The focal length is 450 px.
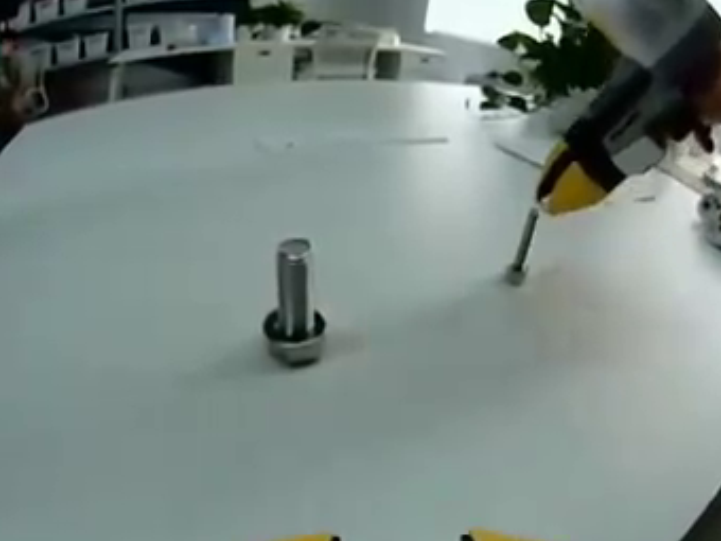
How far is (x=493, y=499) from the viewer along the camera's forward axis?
0.182 meters

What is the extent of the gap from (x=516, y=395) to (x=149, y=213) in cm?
36.4

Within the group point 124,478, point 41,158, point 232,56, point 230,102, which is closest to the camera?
point 124,478

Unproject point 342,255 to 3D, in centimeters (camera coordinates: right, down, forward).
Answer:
(-1.4, -1.2, 35.7)

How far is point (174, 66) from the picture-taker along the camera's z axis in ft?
14.916

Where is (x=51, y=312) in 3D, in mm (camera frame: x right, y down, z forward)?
(-226, 21, 273)

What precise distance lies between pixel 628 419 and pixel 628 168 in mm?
157

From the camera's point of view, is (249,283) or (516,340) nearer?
(516,340)

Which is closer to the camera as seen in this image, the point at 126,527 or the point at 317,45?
the point at 126,527

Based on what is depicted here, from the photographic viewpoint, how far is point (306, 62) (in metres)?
2.916

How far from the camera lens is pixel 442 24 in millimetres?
4349

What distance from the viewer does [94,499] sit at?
0.163 meters

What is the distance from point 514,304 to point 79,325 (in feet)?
1.023

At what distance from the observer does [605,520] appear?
170 mm

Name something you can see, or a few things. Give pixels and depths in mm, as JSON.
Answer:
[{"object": "thin stud", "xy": [524, 249], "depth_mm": 342}, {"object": "thicker stud", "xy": [291, 295], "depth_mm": 232}]

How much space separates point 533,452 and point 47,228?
46.9cm

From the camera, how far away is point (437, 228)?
0.416 meters

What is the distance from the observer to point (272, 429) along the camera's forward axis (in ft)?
0.688
